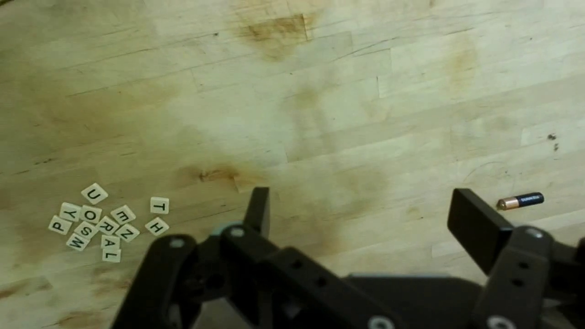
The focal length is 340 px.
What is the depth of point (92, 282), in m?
0.401
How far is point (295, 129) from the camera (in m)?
0.342
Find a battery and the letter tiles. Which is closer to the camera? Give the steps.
Battery: at (521, 201), depth: about 40.6 cm
Letter tiles: at (91, 213), depth: about 35.5 cm
Depths: 35.5 < 40.6
Answer: letter tiles
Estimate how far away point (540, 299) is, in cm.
7.9
